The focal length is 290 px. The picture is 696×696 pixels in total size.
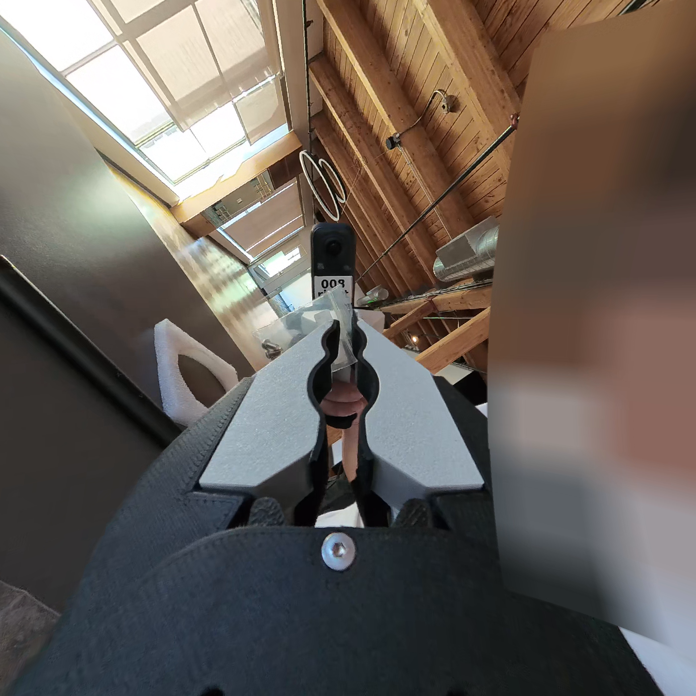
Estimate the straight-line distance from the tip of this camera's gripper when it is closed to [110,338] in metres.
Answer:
0.199

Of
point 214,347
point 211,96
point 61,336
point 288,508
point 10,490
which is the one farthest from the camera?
point 211,96

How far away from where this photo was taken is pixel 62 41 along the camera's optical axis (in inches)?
111.24

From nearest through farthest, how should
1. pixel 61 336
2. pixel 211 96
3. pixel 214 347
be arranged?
pixel 61 336, pixel 214 347, pixel 211 96

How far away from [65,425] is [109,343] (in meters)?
0.087

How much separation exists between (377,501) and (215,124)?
6.121 m

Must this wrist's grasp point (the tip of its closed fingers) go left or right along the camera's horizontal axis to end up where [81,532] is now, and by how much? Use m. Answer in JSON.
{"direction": "left", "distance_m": 0.120}

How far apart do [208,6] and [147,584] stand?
5.179 metres

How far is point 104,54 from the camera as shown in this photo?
3.107 meters

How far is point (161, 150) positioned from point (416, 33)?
402.1 centimetres

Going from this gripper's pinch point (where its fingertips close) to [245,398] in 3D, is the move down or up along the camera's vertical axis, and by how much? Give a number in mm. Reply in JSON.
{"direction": "down", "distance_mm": 30}

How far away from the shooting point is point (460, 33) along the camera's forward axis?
217.3cm

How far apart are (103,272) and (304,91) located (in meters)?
5.999

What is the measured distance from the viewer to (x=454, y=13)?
2156mm

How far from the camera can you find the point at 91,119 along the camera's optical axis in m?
3.275

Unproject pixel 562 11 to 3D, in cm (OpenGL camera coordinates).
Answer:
(129.0, 202.5, -175.7)

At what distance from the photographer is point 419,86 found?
3082mm

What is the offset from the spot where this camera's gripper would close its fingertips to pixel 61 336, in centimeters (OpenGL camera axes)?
(-17.0, -0.8, -2.1)

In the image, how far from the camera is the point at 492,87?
7.341 feet

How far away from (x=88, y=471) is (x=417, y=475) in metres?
0.176

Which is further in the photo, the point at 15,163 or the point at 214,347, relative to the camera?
the point at 214,347

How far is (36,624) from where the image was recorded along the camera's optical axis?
0.339ft

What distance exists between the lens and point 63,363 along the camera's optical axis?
0.176m

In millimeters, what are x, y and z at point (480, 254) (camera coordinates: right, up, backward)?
(1199, 843, -2636)

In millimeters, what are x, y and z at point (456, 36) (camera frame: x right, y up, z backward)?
(808, 2319, -2173)

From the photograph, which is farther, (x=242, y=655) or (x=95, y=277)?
(x=95, y=277)

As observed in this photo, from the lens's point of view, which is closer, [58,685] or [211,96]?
[58,685]
